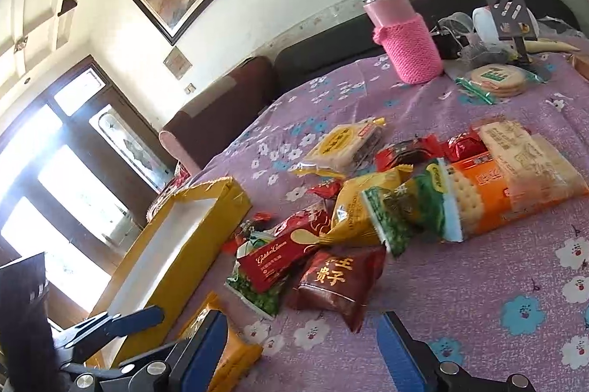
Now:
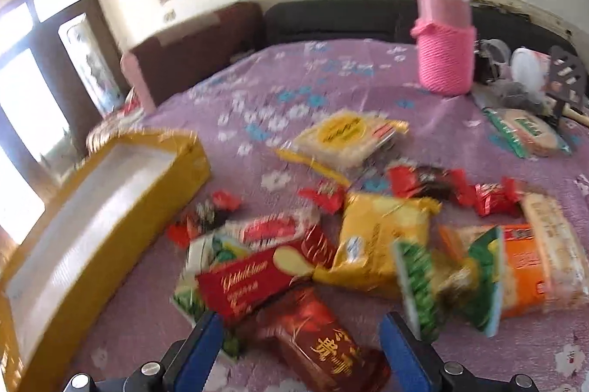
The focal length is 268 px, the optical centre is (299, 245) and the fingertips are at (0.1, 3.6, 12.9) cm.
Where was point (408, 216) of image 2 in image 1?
[379, 178]
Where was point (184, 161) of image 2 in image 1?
[226, 197]
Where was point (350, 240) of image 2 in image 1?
[338, 208]
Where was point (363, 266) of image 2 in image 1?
[347, 220]
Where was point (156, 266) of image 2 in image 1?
[217, 276]
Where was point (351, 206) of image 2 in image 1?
[342, 189]
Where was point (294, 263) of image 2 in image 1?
[307, 237]
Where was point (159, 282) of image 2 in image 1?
[219, 284]
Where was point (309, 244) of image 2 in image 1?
[316, 223]
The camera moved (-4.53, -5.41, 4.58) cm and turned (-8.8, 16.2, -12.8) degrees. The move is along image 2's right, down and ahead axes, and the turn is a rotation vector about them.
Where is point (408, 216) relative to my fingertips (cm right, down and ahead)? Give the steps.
Match in image 1: (379, 178)
Lens distortion: small
Corrected for the turn = (379, 178) rotated by (8.8, -16.2, 12.8) degrees = (320, 148)
Disparity in x = 320 - 408 = -88 px
Pixels from centre = 320 - 299 = 21 px
Depth = (focal length · move right - pixels from centre · move ahead) / disparity = (268 · (-4.53) - 21 · 4.58) / (-88) = (-1214.04 - 96.18) / (-88) = -1310.22 / (-88) = 14.9 cm
Right of the camera ≈ 6.4 cm
Down from the camera ≈ -1.7 cm
Offset = (right, down, depth) - fingertips = (6.4, -1.7, 14.9) - (0.1, 3.6, 12.9) = (6.3, -5.3, 2.0) cm
Between the fingers? no
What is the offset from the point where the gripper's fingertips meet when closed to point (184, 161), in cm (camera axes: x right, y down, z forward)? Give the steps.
Match in image 1: (226, 197)
Lens distortion: too large to triangulate
Estimated depth ≈ 21.2 cm
Right of the camera ≈ -10.1 cm
Down from the camera ≈ -7.4 cm
Offset = (right, down, depth) - fingertips = (-10.1, -7.4, 21.2) - (0.1, 3.6, 12.9) = (-10.2, -11.0, 8.3) cm
Between the fingers? no
